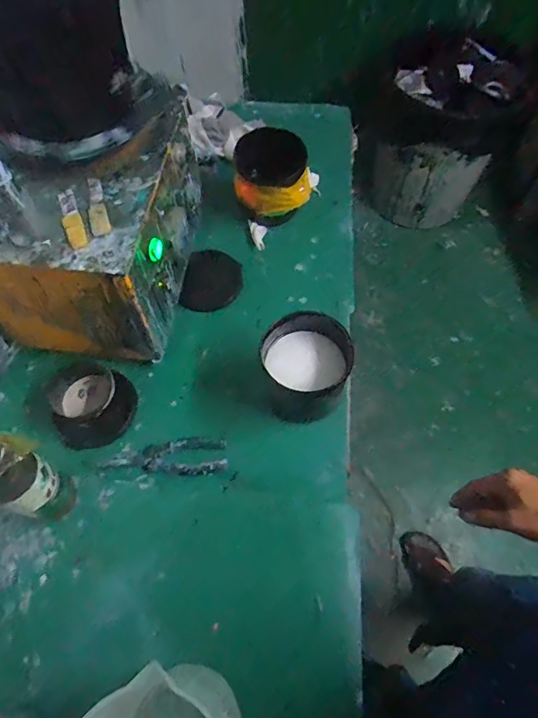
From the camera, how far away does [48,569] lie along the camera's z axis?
1.834 ft

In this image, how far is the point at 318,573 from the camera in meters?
0.568

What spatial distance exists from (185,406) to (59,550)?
248mm

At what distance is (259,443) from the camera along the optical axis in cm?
64.3

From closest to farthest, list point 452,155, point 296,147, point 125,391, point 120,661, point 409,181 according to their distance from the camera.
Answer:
1. point 120,661
2. point 125,391
3. point 296,147
4. point 452,155
5. point 409,181

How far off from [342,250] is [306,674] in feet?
2.077

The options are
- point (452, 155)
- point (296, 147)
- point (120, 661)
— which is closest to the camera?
point (120, 661)

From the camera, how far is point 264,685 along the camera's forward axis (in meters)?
0.519

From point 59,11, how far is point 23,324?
15.45 inches

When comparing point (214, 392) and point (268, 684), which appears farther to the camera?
point (214, 392)

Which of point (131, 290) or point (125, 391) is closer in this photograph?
point (131, 290)

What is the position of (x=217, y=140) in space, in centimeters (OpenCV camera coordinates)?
(-10.4, -44.3, 91.7)

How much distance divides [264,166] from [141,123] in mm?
262

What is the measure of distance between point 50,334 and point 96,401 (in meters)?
0.123

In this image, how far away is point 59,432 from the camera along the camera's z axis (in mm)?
652

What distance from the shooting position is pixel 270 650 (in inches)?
20.91

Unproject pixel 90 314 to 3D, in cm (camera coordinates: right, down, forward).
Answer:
(-24.3, -6.1, 61.4)

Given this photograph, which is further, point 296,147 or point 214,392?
point 296,147

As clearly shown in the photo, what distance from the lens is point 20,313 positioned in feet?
2.095

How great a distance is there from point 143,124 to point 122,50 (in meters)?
0.078

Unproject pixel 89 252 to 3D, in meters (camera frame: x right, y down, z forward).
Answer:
(-0.207, -0.123, 0.521)

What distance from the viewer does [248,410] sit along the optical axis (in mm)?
673

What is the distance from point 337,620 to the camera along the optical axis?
0.544 m
